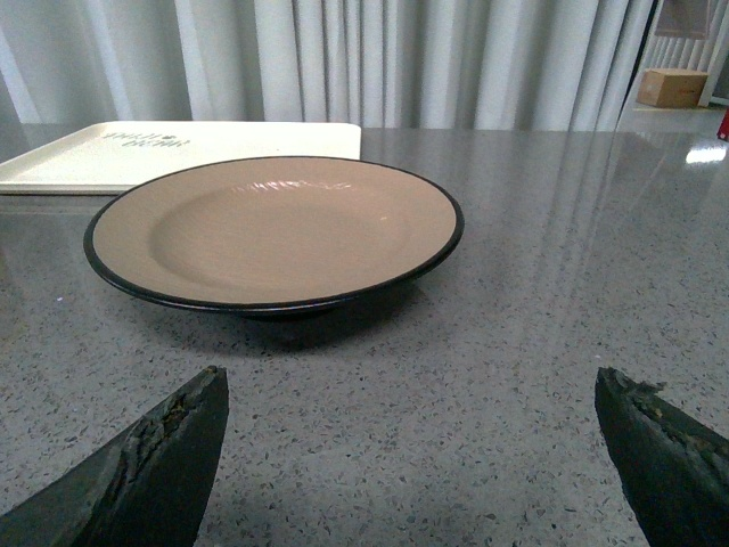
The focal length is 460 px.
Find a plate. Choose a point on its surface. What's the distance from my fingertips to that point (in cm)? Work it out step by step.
Where the fingertips would meet: pixel (400, 381), depth: about 10.0 cm
Plate: pixel (292, 234), depth: about 31.9 cm
Ahead = object depth - fingertip depth = 31.9 - 10.0 = 21.9 cm
Right of the fingertips: about -5.9 cm
Down from the fingertips: about -5.4 cm
Total distance = sqrt(ahead^2 + right^2 + down^2) = sqrt(21.9^2 + (-5.9)^2 + (-5.4)^2) = 23.3 cm
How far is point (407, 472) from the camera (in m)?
0.176
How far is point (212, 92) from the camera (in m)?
0.675
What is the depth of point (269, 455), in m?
0.182
